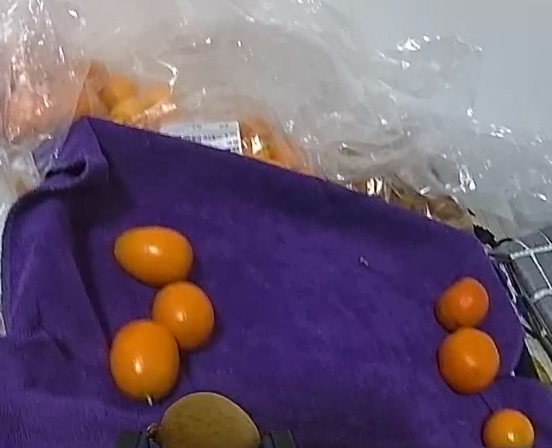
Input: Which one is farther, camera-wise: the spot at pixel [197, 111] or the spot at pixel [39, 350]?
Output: The spot at pixel [197, 111] is farther.
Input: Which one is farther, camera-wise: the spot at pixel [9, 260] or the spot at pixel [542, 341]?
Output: The spot at pixel [542, 341] is farther.
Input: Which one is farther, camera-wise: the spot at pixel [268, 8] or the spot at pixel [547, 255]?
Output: The spot at pixel [547, 255] is farther.
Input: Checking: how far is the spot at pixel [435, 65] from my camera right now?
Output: Depth: 40.0 centimeters.
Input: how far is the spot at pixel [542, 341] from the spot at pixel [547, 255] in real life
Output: approx 8.4 centimeters
